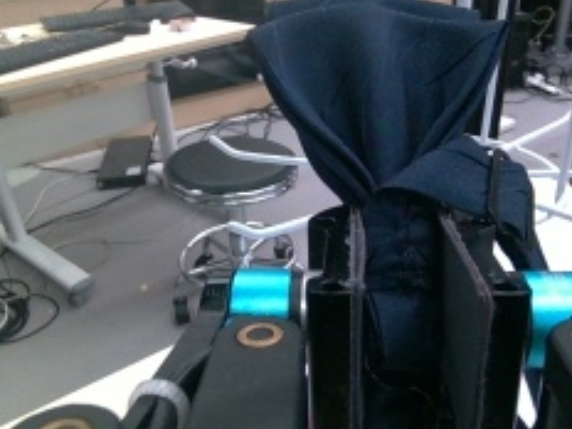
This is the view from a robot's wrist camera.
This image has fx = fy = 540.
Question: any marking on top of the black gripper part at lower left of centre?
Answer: Yes, there's a copper-coloured ring on it.

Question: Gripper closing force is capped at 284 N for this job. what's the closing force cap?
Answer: 284 N

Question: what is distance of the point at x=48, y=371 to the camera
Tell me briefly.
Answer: About 134 centimeters.

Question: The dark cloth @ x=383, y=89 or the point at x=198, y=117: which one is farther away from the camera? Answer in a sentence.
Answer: The point at x=198, y=117, it's more distant.

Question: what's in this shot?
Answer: A black gripper with bright blue parts is holding up a dark navy cloth in a room with a desk, a round stool and cables on the floor.

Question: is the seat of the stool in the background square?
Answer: No, the stool's seat is round.

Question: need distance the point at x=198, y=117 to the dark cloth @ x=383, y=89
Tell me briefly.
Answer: Roughly 272 centimeters.

